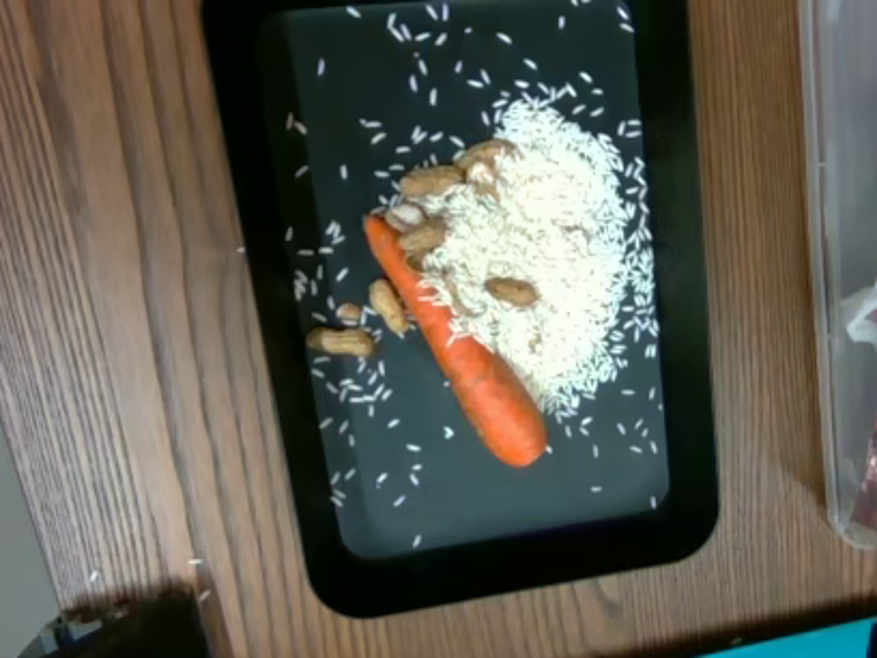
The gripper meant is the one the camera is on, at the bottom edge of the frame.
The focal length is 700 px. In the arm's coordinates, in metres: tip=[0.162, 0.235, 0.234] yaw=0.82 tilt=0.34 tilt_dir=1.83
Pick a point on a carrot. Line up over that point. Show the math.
Carrot: at (499, 407)
Going straight down, the gripper lands at: (441, 378)
Offset right in the picture ≈ 0.025 m
Offset up in the picture ≈ -0.011 m
Picture right, in the arm's axes = (cos(yaw), sin(yaw)) = (cos(0.82), sin(0.82)) = (0.682, 0.731)
Picture up, in the arm's axes = (-sin(yaw), cos(yaw)) = (-0.731, 0.682)
Move = offset right × picture right + offset up × picture up = 0.025 × (0.682, 0.731) + (-0.011) × (-0.731, 0.682) = (0.025, 0.011) m
Target = tip + move = (0.162, 0.235) + (0.025, 0.011) = (0.187, 0.246) m
Distance to move = √(0.025² + 0.011²) = 0.027 m
Lined up before moving (within 0.02 m)? 0.027 ≥ 0.02, so no
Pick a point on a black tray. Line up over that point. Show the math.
Black tray: at (551, 523)
Going straight down, the gripper lands at: (441, 378)
Offset right in the picture ≈ 0.054 m
Offset up in the picture ≈ -0.075 m
Picture right, in the arm's axes = (cos(yaw), sin(yaw)) = (cos(0.82), sin(0.82)) = (0.682, 0.731)
Picture up, in the arm's axes = (-sin(yaw), cos(yaw)) = (-0.731, 0.682)
Move = offset right × picture right + offset up × picture up = 0.054 × (0.682, 0.731) + (-0.075) × (-0.731, 0.682) = (0.092, -0.012) m
Target = tip + move = (0.162, 0.235) + (0.092, -0.012) = (0.254, 0.223) m
Distance to move = √(0.092² + (-0.012)²) = 0.093 m
Lined up before moving (within 0.02 m)? 0.093 ≥ 0.02, so no
